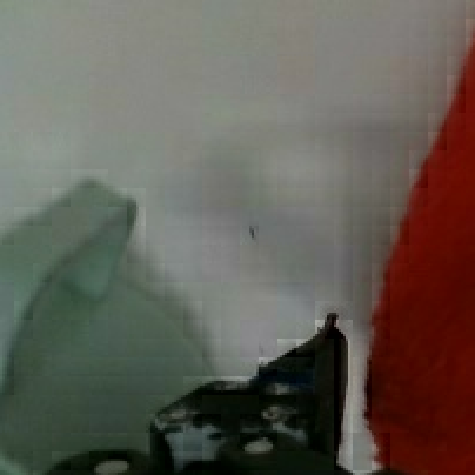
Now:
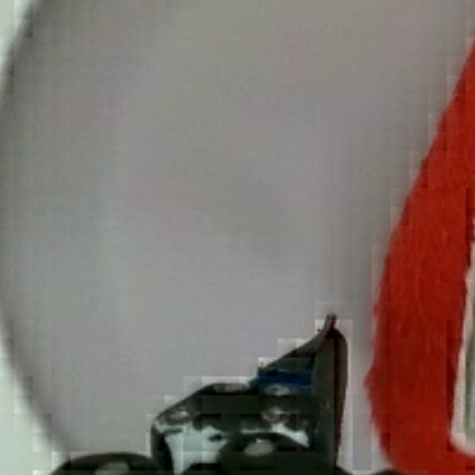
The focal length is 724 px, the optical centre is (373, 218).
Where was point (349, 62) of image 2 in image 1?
out of view
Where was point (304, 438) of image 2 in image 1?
on the gripper
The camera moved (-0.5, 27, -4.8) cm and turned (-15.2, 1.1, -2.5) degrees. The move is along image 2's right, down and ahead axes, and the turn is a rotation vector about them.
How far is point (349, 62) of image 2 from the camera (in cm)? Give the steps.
In image 1: out of view, so can't triangulate
Depth by eye ≈ 20.7 cm
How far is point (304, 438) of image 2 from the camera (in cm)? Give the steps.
In image 1: it moves with the camera, so can't triangulate
Depth by eye ≈ 10.9 cm
